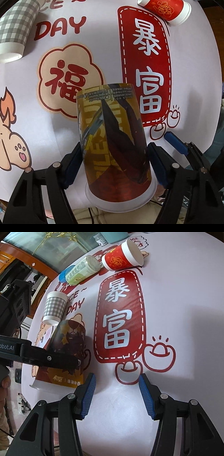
> camera to the yellow-brown cup at x=114, y=143 distance pls
Answer in a sentence.
From where the picture was taken, the yellow-brown cup at x=114, y=143 is about 74 millimeters away.
> Measure how far the yellow-brown cup at x=114, y=143 and the point at x=143, y=105 are from each other. Answer in a sentence.
The segment joining the yellow-brown cup at x=114, y=143 and the point at x=143, y=105 has a length of 97 millimeters.
> Compute the depth of the point at x=152, y=45 in camera coordinates. Answer in a sentence.
From the lens, the point at x=152, y=45 is about 137 millimeters away.
